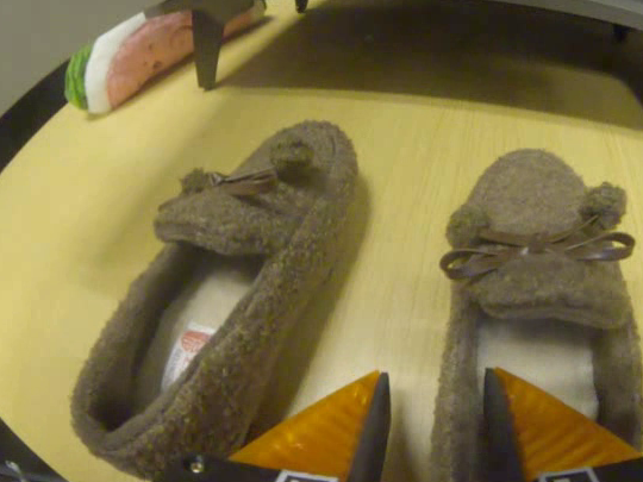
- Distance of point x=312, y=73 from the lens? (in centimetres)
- 34.2 cm
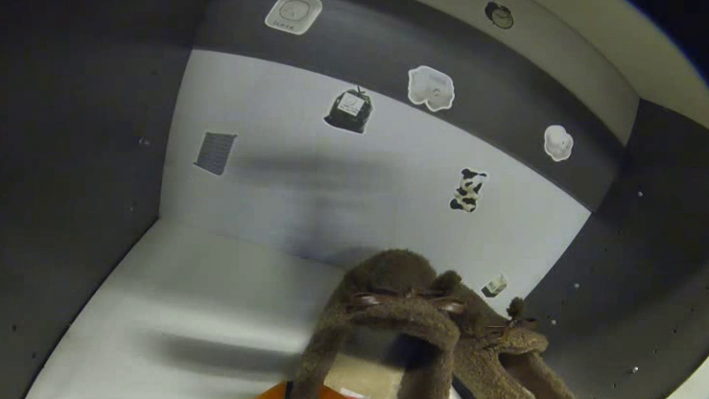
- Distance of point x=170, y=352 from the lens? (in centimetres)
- 14.8 cm
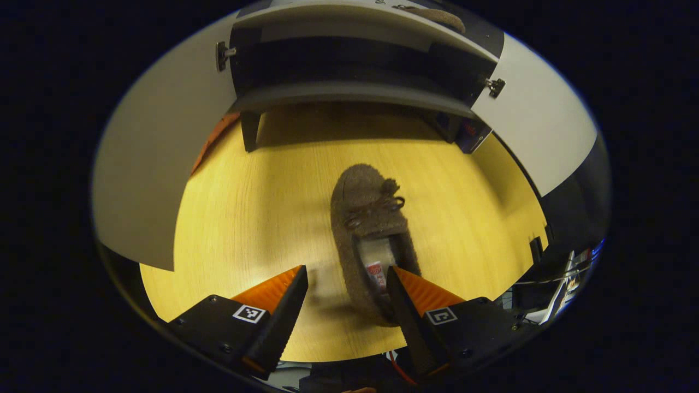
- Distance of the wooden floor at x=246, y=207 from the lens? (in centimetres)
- 21.3 cm
